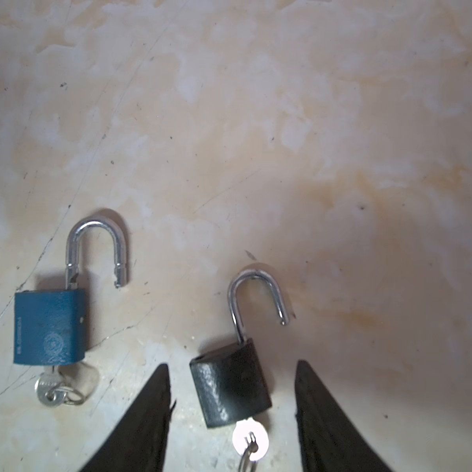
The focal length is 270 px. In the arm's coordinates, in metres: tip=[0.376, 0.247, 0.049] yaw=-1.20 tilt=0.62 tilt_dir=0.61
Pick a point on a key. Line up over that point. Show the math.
Key: pixel (249, 439)
Going straight down, the gripper lands at: (236, 358)
Error right in the picture ≈ 0.004 m
Error up in the picture ≈ -0.038 m
Picture right, in the arm's axes = (cos(yaw), sin(yaw)) = (cos(-1.20), sin(-1.20)) = (0.362, -0.932)
Picture up, in the arm's axes = (-sin(yaw), cos(yaw)) = (0.932, 0.362)
Move = error right × picture right + error up × picture up = 0.004 × (0.362, -0.932) + (-0.038) × (0.932, 0.362) = (-0.034, -0.017) m
Goal = tip + move = (0.376, 0.247) + (-0.034, -0.017) = (0.342, 0.230) m
Length of the move = √((-0.034)² + (-0.017)²) = 0.038 m
Lined up already (within 0.02 m)? 0.038 ≥ 0.02, so no
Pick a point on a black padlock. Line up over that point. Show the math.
Black padlock: pixel (229, 386)
Going straight down, the gripper lands at: (236, 358)
Error right in the picture ≈ -0.003 m
Error up in the picture ≈ -0.012 m
Picture right, in the arm's axes = (cos(yaw), sin(yaw)) = (cos(-1.20), sin(-1.20)) = (0.362, -0.932)
Picture up, in the arm's axes = (-sin(yaw), cos(yaw)) = (0.932, 0.362)
Move = error right × picture right + error up × picture up = -0.003 × (0.362, -0.932) + (-0.012) × (0.932, 0.362) = (-0.012, -0.002) m
Goal = tip + move = (0.376, 0.247) + (-0.012, -0.002) = (0.364, 0.245) m
Length of the move = √((-0.012)² + (-0.002)²) = 0.012 m
Lined up already (within 0.02 m)? 0.012 < 0.02, so yes
